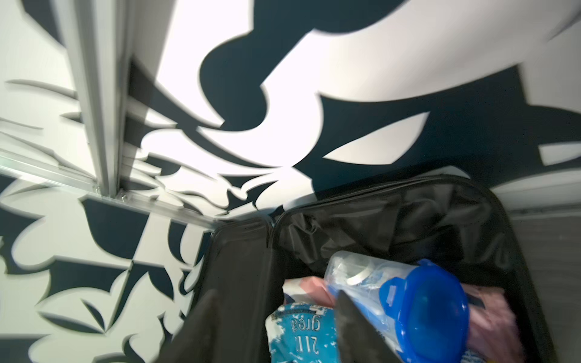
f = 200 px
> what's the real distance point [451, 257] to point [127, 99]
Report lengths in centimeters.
40.3cm.
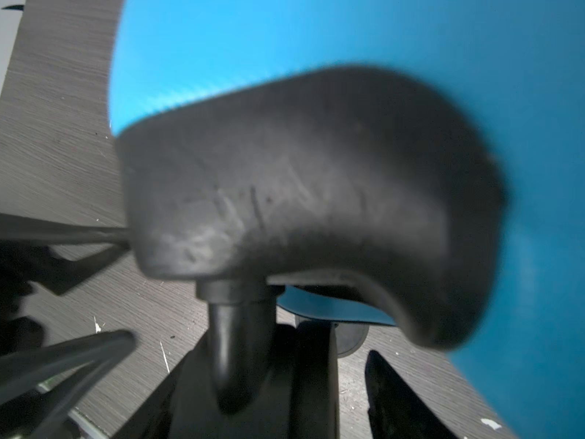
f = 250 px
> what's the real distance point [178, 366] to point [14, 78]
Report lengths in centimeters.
60.3cm.
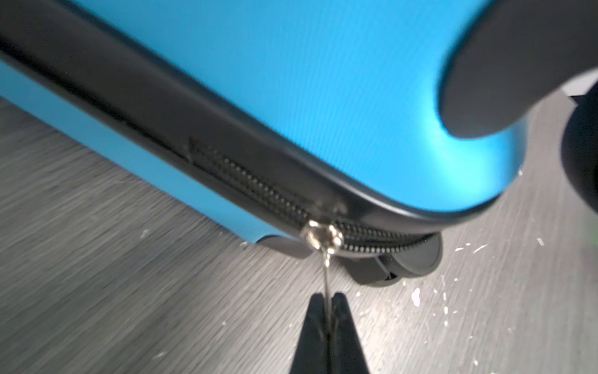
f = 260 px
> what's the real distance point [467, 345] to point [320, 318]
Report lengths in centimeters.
18.4cm.
